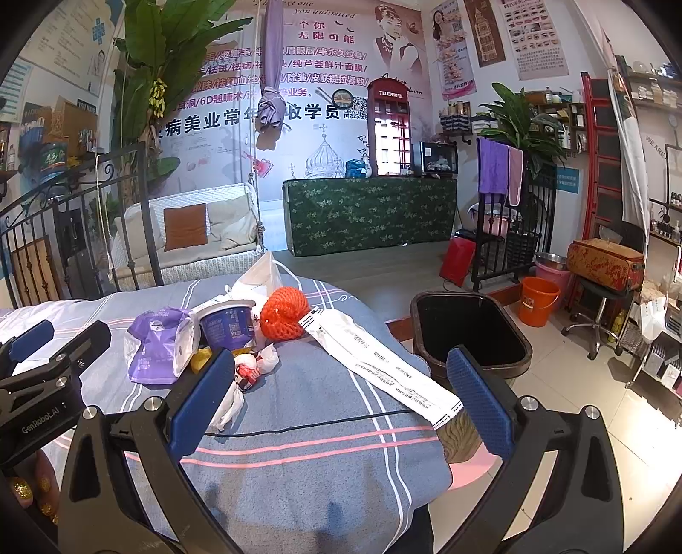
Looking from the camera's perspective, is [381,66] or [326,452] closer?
[326,452]

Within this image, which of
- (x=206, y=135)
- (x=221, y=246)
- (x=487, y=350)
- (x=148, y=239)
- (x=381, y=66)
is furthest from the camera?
(x=381, y=66)

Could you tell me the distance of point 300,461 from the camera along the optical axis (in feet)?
0.574

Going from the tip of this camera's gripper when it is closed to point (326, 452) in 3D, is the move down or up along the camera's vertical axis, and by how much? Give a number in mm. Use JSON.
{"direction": "down", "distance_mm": 112}

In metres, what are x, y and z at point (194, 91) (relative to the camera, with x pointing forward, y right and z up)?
(1.916, -1.570, 1.950)

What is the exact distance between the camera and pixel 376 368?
0.932 ft

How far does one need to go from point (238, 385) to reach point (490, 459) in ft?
1.880

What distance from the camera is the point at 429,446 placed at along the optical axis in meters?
0.209

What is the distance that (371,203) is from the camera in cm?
250.6

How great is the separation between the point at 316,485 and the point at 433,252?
2492 millimetres

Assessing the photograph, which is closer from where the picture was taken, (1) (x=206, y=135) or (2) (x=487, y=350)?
(2) (x=487, y=350)

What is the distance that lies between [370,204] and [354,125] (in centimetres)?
99.4

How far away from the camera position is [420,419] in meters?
0.229

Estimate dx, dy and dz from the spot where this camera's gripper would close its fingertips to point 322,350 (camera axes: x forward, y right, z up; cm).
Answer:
(20.7, -2.8, -6.1)

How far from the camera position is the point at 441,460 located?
0.197m

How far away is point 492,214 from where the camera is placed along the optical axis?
4.557ft

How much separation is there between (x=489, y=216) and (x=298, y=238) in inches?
65.41

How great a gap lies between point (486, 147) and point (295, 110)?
203.4 cm

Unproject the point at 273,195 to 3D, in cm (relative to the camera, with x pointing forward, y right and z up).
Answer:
(260.7, -73.7, 85.1)

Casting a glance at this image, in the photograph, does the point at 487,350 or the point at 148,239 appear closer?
the point at 487,350

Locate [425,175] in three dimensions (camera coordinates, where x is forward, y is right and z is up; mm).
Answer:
(2708, 926, 1132)

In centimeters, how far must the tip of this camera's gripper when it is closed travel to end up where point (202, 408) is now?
7.6

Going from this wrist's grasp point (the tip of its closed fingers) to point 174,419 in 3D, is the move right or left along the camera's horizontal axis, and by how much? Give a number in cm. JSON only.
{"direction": "left", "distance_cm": 5.0}

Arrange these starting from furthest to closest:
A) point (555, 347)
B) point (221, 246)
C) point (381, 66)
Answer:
1. point (381, 66)
2. point (221, 246)
3. point (555, 347)

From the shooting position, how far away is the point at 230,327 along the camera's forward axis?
0.950 ft

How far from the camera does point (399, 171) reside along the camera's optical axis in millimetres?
2848

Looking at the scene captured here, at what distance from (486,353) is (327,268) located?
5.611 ft
